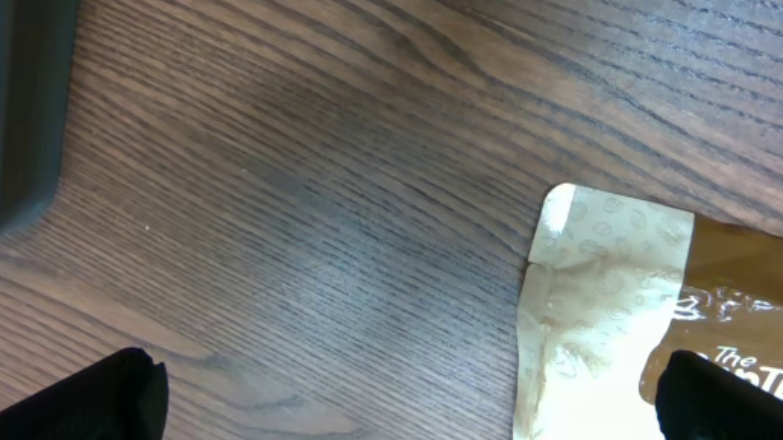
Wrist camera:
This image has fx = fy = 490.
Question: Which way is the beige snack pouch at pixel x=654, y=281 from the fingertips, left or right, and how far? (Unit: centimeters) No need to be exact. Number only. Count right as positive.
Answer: 8

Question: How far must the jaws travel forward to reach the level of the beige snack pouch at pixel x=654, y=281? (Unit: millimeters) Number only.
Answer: 60

